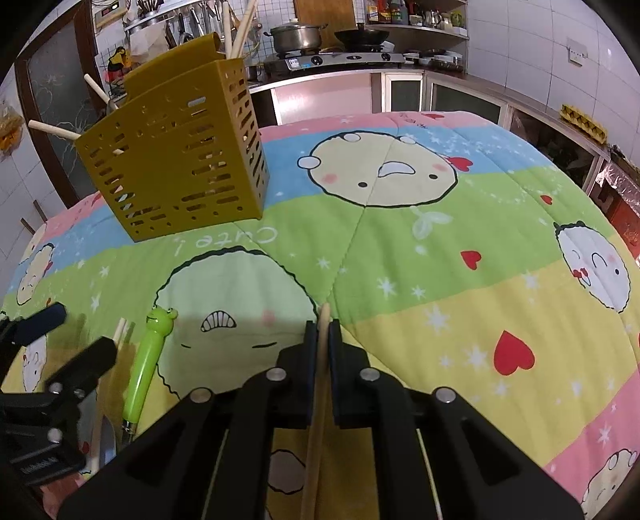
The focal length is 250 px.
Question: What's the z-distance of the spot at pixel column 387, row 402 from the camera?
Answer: 6.3 centimeters

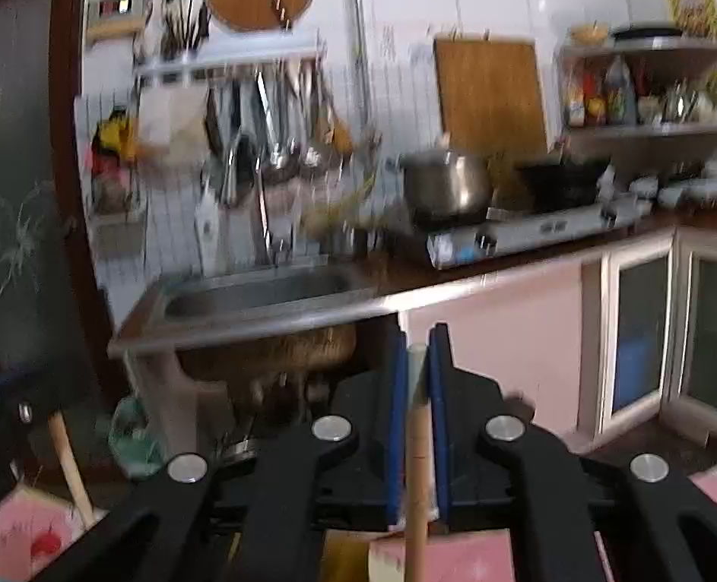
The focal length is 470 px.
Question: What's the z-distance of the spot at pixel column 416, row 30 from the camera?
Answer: 141.1 centimeters

